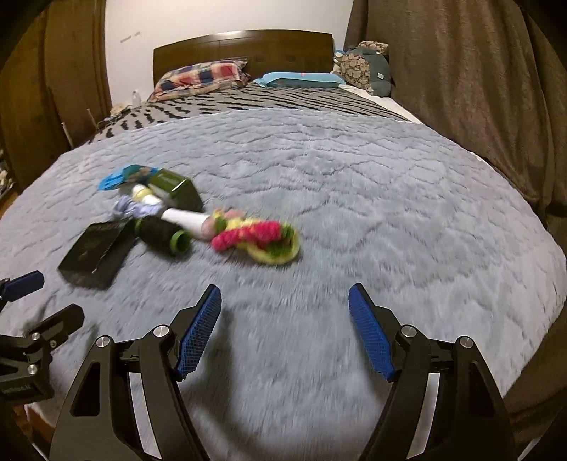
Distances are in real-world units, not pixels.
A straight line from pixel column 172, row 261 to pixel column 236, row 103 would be 76.5 cm long.
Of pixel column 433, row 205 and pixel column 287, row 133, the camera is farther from pixel column 287, row 133.
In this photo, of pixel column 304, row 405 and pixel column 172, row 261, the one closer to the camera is pixel column 304, row 405.
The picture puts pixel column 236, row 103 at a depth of 71.2 cm.
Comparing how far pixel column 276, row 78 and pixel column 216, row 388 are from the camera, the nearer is pixel column 216, row 388.
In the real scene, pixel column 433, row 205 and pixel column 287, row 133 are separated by 28.3 cm, point to point.
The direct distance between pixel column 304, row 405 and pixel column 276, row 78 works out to 147.3 cm.
